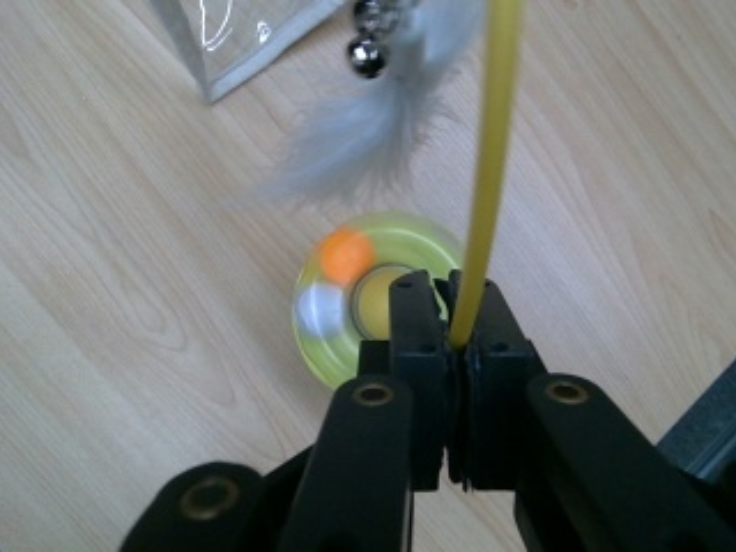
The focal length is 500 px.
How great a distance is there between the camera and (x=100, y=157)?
0.840 feet

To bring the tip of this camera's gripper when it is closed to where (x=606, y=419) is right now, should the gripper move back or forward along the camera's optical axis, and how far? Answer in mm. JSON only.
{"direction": "back", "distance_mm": 47}

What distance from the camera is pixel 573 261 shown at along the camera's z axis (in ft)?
0.938

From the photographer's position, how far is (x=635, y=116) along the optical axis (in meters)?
0.297

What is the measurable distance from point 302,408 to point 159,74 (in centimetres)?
18.7

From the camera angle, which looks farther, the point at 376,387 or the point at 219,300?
the point at 219,300

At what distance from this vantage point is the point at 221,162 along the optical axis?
0.263 meters

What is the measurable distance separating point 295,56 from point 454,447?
244 mm

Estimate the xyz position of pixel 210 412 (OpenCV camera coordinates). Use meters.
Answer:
(-0.079, 0.069, 0.256)

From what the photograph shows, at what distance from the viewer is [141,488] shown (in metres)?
0.250

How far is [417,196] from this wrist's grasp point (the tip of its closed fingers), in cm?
17.3

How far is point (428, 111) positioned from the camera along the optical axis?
27.9 centimetres

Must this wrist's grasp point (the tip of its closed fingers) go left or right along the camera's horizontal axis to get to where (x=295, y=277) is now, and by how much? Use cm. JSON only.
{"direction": "left", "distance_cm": 5.3}

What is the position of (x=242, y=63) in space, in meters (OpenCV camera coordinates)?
(-0.065, -0.111, 0.264)

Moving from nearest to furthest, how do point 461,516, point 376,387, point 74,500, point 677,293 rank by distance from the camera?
point 376,387, point 74,500, point 461,516, point 677,293

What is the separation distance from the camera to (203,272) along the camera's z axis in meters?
0.259

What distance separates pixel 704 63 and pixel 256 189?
0.292 m

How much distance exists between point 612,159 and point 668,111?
0.052 metres

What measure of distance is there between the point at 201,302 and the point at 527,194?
0.189 m

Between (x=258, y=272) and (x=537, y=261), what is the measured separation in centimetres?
15.5

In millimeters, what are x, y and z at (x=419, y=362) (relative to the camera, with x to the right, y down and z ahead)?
(8, 14, 80)

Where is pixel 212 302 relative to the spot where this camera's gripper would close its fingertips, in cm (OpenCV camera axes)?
(-9.4, 0.5, 14.7)

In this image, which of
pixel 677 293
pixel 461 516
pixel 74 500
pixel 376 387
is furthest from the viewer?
pixel 677 293

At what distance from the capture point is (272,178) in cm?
26.6

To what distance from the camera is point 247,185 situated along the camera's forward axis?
26.4cm

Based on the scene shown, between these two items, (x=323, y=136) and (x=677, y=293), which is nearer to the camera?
(x=323, y=136)

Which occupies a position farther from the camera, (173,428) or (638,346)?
(638,346)
